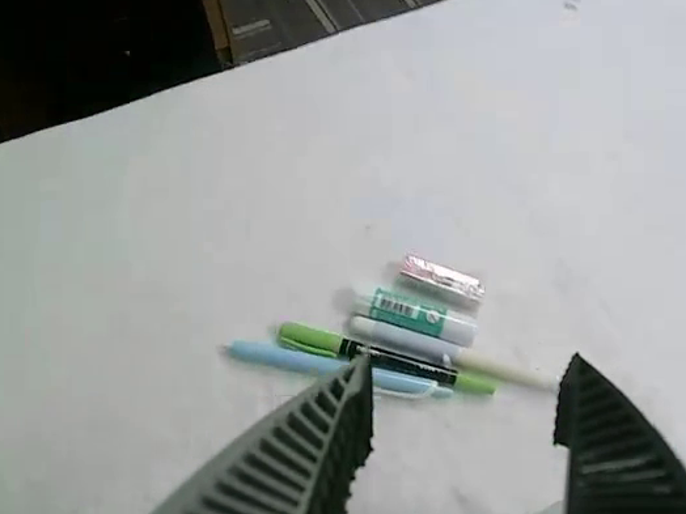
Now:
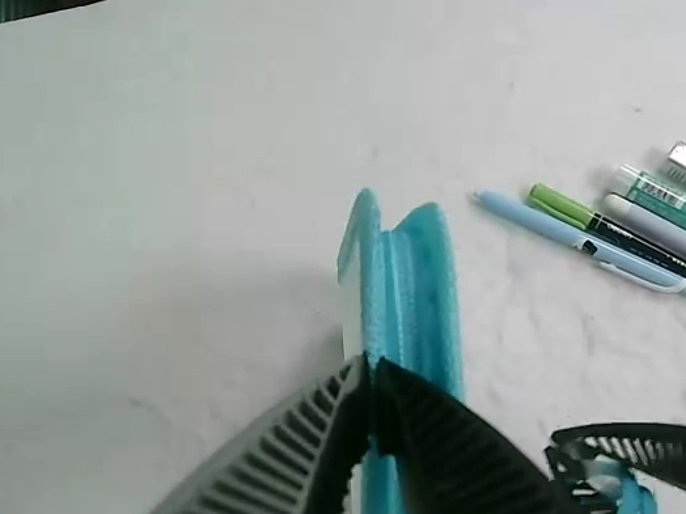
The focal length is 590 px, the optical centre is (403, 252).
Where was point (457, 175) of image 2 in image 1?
[207, 331]
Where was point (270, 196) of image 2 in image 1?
[1, 403]
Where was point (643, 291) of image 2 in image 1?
[401, 402]
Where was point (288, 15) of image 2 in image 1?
[1, 201]
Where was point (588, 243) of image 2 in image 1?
hidden
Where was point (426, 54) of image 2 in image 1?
[157, 215]
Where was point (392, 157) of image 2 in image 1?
[134, 328]
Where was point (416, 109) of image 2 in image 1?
[155, 272]
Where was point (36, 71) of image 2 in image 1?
out of view
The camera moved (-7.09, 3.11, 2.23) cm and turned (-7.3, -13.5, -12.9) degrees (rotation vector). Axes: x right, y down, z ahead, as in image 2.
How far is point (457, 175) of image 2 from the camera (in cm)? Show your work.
Same point in image 1: (207, 331)
Lens distortion: small
With the camera's turn undone = (207, 331) rotated by (7.3, 13.5, 12.9) degrees = (349, 226)
Disparity in x = 349 - 457 = -108 px
Pixels from centre = 349 - 403 = -54 px
Depth = (focal length * move right - pixels from centre * move ahead) / disparity = (590 * (-7.09) - (-54) * 2.23) / (-108) = (-4183.1 - (-120.42)) / (-108) = -4062.68 / (-108) = 37.6 cm
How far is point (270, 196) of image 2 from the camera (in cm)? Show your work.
Same point in image 1: (1, 403)
Lens distortion: small
With the camera's turn undone = (1, 403) rotated by (7.3, 13.5, 12.9) degrees = (171, 246)
Disparity in x = 171 - 270 = -99 px
Pixels from centre = 171 - 403 = -232 px
Depth = (focal length * move right - pixels from centre * move ahead) / disparity = (590 * (-7.09) - (-232) * 2.23) / (-99) = (-4183.1 - (-517.36)) / (-99) = -3665.74 / (-99) = 37.0 cm
